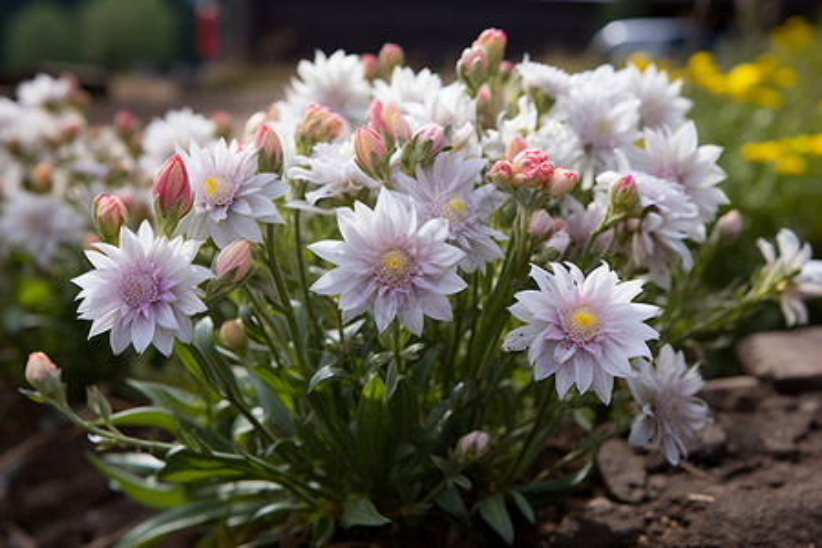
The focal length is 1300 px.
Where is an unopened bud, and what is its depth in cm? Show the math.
Position in the image: (371, 154)
Endpoints: (362, 126), (382, 179)
Span in pixels = sqrt((382 - 362)^2 + (179 - 126)^2) = 57 px
True span ≈ 2.1 cm
Distance = focal length * true span / span in pixels = 1300 * 2.1 / 57 = 47.9 cm
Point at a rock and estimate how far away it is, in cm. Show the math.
Position in the image: (621, 470)
Endpoints: (607, 441), (636, 501)
Span in pixels = sqrt((636 - 607)^2 + (501 - 441)^2) = 67 px
True span ≈ 3.2 cm
Distance = focal length * true span / span in pixels = 1300 * 3.2 / 67 = 62.1 cm
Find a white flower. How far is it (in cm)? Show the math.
Position in the image: (389, 265)
Endpoints: (316, 242), (457, 291)
Span in pixels = sqrt((457 - 316)^2 + (291 - 242)^2) = 149 px
True span ≈ 5.3 cm
Distance = focal length * true span / span in pixels = 1300 * 5.3 / 149 = 46.2 cm
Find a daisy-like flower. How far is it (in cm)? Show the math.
Position in the image: (581, 327)
Endpoints: (508, 309), (656, 337)
Span in pixels = sqrt((656 - 508)^2 + (337 - 309)^2) = 151 px
True span ≈ 5.4 cm
Distance = focal length * true span / span in pixels = 1300 * 5.4 / 151 = 46.5 cm
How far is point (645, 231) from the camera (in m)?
0.516
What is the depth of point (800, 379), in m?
0.713
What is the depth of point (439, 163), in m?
0.489
